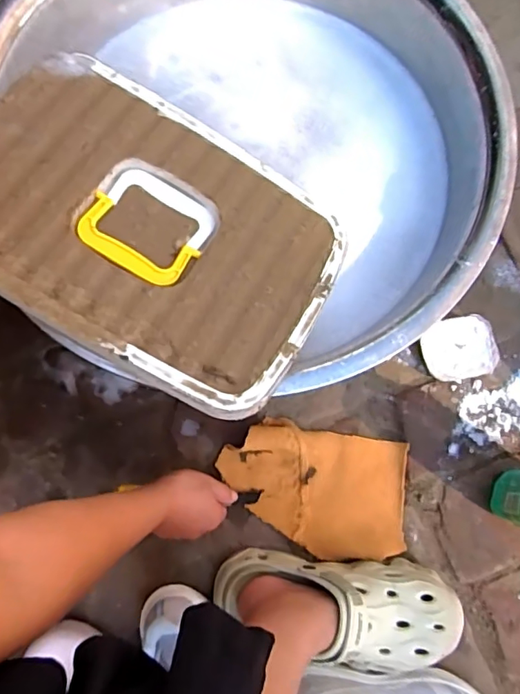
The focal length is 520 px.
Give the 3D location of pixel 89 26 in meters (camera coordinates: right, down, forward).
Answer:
(-0.214, -0.402, 0.652)

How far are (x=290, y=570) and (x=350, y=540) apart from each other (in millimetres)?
81

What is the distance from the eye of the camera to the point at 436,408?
66.0cm

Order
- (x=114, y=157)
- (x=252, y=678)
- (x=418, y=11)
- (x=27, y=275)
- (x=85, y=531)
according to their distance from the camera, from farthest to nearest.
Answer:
(x=418, y=11), (x=114, y=157), (x=27, y=275), (x=85, y=531), (x=252, y=678)

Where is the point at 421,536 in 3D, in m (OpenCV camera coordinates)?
(0.197, 0.231, 0.634)

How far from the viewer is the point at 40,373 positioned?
26.57 inches

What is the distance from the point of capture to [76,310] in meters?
0.475

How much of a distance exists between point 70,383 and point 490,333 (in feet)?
1.791

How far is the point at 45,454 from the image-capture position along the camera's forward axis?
651 mm

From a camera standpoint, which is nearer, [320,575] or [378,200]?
[320,575]

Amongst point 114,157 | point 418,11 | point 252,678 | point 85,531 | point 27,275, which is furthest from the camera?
point 418,11

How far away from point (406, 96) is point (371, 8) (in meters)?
0.123

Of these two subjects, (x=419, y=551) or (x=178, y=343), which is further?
(x=419, y=551)

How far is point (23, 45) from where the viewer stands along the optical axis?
60.9 centimetres

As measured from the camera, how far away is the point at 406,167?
0.655m

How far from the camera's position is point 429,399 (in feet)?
2.172

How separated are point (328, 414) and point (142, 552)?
0.283 meters

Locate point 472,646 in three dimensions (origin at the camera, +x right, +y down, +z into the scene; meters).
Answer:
(0.250, 0.352, 0.611)

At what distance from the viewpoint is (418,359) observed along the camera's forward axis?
2.206 feet

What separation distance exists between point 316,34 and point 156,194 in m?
0.361

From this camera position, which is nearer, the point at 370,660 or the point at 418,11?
the point at 370,660

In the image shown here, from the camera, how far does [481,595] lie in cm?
62.3

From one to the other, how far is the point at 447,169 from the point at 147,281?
0.403 metres
